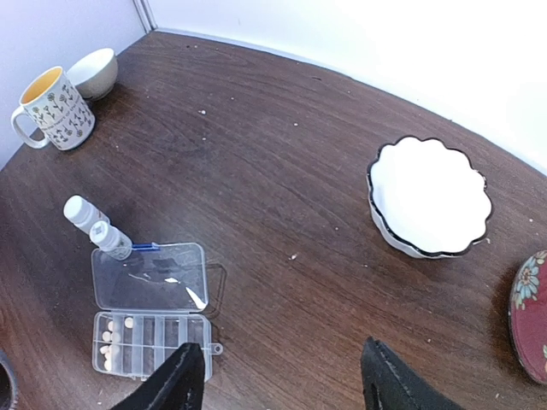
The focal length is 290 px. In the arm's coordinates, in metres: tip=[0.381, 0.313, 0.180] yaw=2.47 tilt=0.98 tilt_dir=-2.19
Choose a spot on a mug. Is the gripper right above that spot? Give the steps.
Mug: pixel (52, 102)
Spot straight below the gripper: (297, 362)
Offset right in the image ≈ -0.332 m
Offset up in the image ≈ 0.294 m
Image right, in the arm's axes = (cos(yaw), sin(yaw)) = (cos(2.47), sin(2.47)) = (-0.783, 0.622)
Image up, in the arm's axes = (-sin(yaw), cos(yaw)) = (-0.622, -0.783)
Move = offset right × image right + offset up × image up = -0.332 × (-0.783, 0.622) + 0.294 × (-0.622, -0.783) = (0.077, -0.437) m
Goal = tip + move = (0.381, 0.313) + (0.077, -0.437) = (0.458, -0.124) m
Length of the move = √(0.077² + (-0.437)²) = 0.444 m
Lined up (within 0.02 m)? 0.444 ≥ 0.02, so no
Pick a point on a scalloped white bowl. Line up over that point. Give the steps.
Scalloped white bowl: pixel (430, 202)
Spot straight below the gripper: (297, 362)
Offset right in the image ≈ 0.153 m
Offset up in the image ≈ 0.148 m
Image right, in the arm's axes = (cos(yaw), sin(yaw)) = (cos(2.47), sin(2.47)) = (-0.783, 0.622)
Image up, in the arm's axes = (-sin(yaw), cos(yaw)) = (-0.622, -0.783)
Move = offset right × image right + offset up × image up = 0.153 × (-0.783, 0.622) + 0.148 × (-0.622, -0.783) = (-0.212, -0.021) m
Goal = tip + move = (0.381, 0.313) + (-0.212, -0.021) = (0.169, 0.292) m
Length of the move = √((-0.212)² + (-0.021)²) = 0.213 m
Lined up before the move (within 0.02 m)? 0.213 ≥ 0.02, so no
